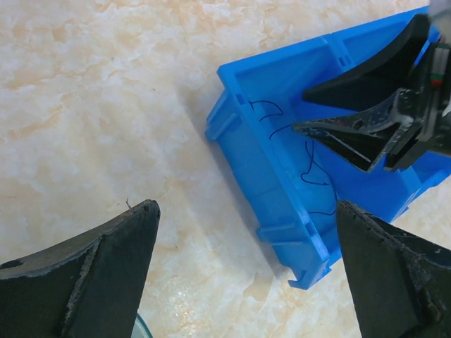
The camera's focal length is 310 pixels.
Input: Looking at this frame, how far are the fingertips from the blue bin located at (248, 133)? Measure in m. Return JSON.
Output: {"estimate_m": 0.156}
